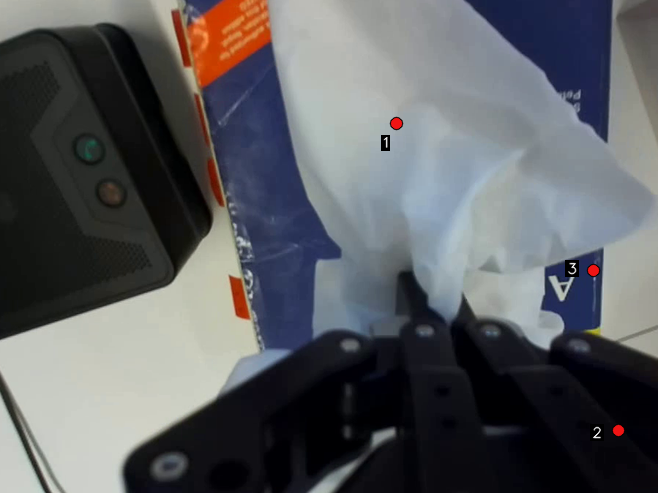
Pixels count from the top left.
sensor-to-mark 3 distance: 0.269m
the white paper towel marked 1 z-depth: 0.163m
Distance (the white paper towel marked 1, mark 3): 0.161m
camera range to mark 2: 0.088m
